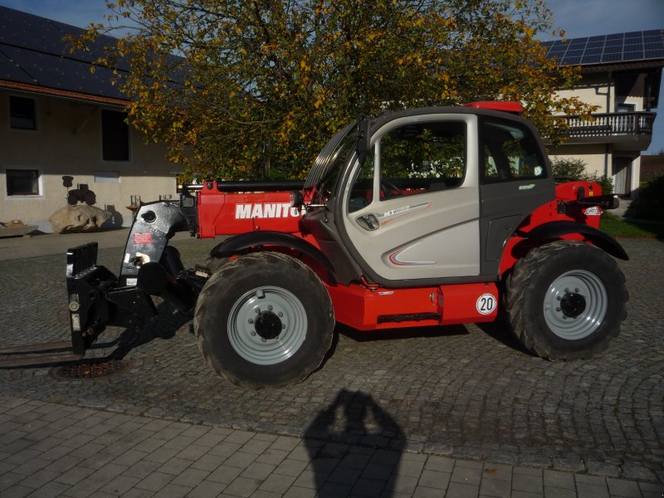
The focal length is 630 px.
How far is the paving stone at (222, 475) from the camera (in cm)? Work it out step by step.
Edge pixels: (209, 465), (245, 470)
Real size ≈ 21.8 cm
Apparent size = √((245 - 209)² + (470 - 465)²) = 36 px
Depth = focal length × real size / apparent size = 630 × 21.8 / 36 = 381.5 cm
